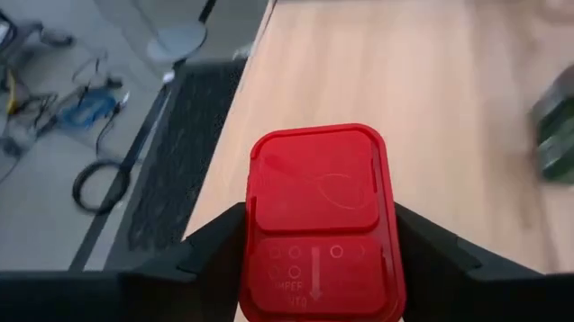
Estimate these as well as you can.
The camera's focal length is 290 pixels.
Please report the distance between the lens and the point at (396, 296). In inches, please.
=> 3.0 inches
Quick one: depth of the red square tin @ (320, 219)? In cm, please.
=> 8.7 centimeters
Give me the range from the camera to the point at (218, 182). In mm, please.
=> 222 millimeters
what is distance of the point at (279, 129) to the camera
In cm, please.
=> 23.7 centimeters
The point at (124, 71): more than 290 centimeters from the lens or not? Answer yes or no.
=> No
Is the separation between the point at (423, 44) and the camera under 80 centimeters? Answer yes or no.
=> Yes
